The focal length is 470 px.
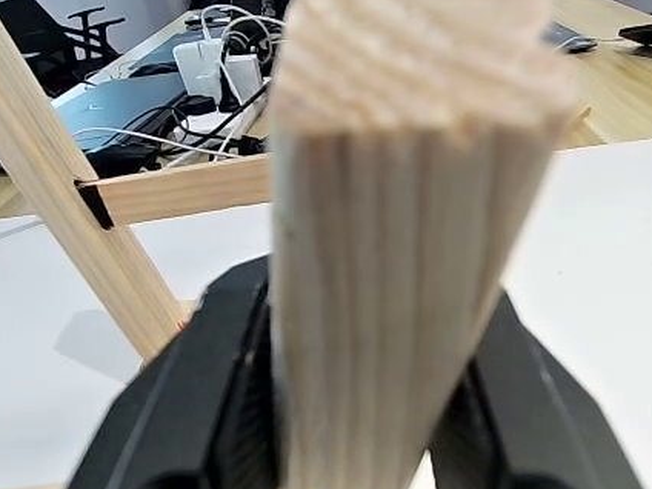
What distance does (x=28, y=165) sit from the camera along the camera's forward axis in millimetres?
221

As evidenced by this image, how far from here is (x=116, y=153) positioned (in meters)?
0.58

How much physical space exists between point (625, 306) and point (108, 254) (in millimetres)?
291

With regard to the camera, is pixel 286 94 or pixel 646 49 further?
pixel 646 49

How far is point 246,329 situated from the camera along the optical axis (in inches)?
2.66

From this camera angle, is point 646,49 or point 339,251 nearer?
point 339,251

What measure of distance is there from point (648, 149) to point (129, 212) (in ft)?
1.35

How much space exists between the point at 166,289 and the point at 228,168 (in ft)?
0.28

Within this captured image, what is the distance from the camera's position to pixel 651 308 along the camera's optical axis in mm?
265

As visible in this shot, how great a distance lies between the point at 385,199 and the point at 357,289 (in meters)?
0.01

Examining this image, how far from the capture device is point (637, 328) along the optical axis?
0.26 metres

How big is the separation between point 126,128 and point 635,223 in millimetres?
584

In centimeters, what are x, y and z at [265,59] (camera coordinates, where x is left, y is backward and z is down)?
(9.3, -72.3, -28.7)

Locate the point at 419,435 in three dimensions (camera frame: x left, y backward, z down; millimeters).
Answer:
(-14, -68, 28)

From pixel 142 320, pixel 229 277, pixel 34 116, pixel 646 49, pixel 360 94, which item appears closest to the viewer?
pixel 360 94

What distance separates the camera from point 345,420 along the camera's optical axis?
0.07 m

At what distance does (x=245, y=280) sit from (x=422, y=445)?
37 mm

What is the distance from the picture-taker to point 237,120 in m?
0.62

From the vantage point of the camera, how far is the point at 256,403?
0.06 metres

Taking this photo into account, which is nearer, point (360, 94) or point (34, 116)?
point (360, 94)

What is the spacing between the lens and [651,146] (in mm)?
393

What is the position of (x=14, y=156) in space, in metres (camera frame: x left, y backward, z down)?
(0.139, -0.218, -0.040)

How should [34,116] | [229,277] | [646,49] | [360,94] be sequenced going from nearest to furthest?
1. [360,94]
2. [229,277]
3. [34,116]
4. [646,49]
